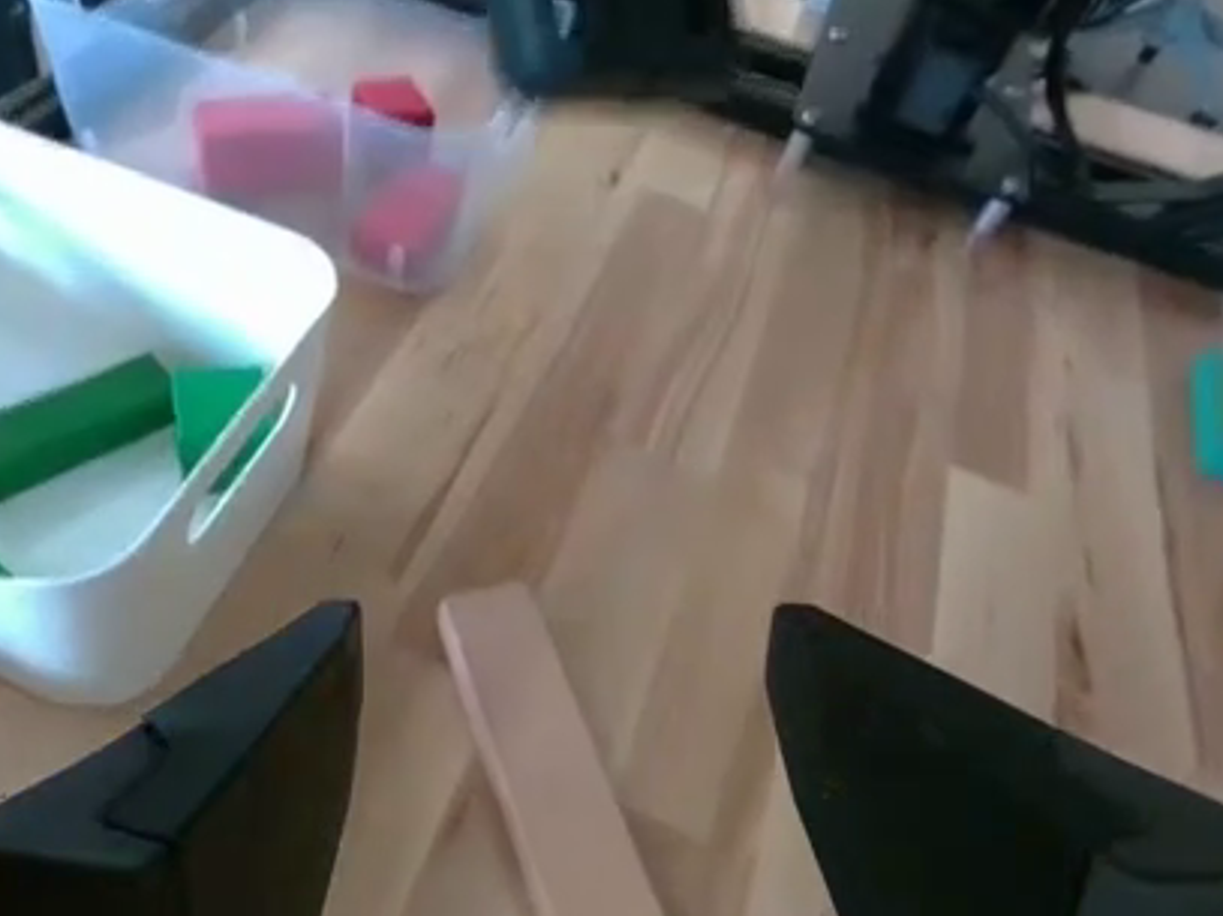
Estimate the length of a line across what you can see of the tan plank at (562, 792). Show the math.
Real span: about 3.1 cm
Edges: (502, 816), (605, 775)
Span in pixels = sqrt((605 - 502)^2 + (816 - 775)^2) = 111 px
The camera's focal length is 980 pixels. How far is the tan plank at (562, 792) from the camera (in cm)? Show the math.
Depth = focal length * real span / span in pixels = 980 * 3.1 / 111 = 27.4 cm
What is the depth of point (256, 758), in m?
0.069
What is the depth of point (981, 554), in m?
0.364
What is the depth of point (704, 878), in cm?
27.4
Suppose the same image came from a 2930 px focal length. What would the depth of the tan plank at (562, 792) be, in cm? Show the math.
Depth = focal length * real span / span in pixels = 2930 * 3.1 / 111 = 81.8 cm
